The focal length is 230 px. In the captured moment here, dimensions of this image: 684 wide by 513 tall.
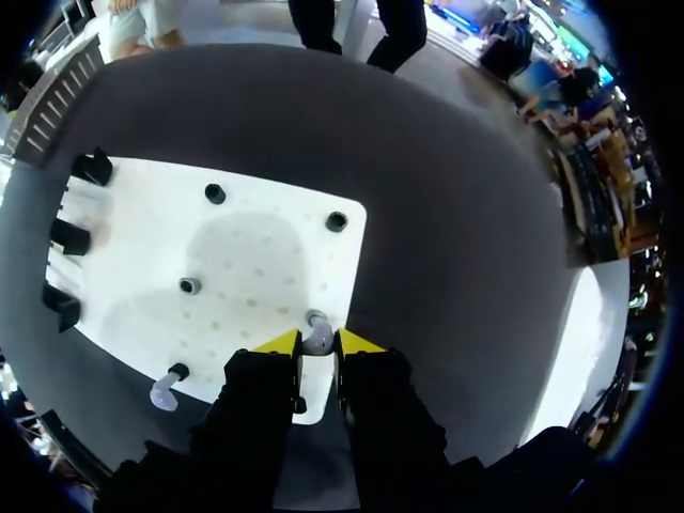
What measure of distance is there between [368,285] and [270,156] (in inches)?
4.32

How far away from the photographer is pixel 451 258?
0.156 meters

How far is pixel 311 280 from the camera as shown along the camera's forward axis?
131mm

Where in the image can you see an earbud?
[319,335]

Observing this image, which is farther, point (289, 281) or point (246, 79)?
point (246, 79)

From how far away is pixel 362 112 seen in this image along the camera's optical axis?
163 mm

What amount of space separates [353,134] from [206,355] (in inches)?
7.36

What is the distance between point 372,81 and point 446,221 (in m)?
0.151

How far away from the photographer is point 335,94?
6.39 inches

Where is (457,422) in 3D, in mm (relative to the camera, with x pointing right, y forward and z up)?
(120, 137, -160)

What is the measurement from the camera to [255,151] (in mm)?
143

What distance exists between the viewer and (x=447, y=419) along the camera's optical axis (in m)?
0.136

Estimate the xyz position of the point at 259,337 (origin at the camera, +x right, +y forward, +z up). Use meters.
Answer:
(-0.041, 0.122, -0.052)

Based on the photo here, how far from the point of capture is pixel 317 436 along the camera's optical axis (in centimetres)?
12.1

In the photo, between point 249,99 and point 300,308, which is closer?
point 300,308

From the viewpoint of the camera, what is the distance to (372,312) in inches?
5.54

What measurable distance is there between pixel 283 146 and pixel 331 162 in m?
0.036
